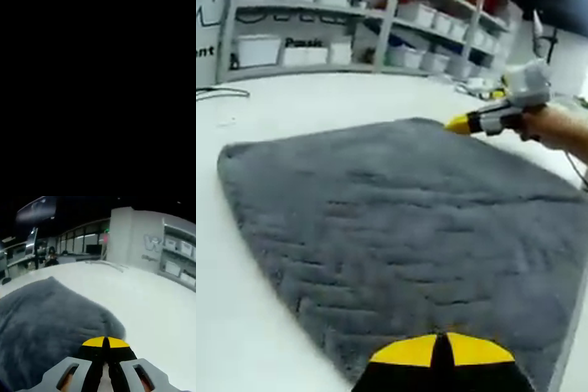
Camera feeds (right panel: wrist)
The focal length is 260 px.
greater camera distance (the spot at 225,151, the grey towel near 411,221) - The spot at 225,151
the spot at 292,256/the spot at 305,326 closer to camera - The spot at 305,326
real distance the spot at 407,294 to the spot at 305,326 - 57 mm
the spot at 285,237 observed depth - 161 mm
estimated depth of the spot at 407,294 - 133 mm
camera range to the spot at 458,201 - 221 mm
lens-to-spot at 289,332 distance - 113 mm
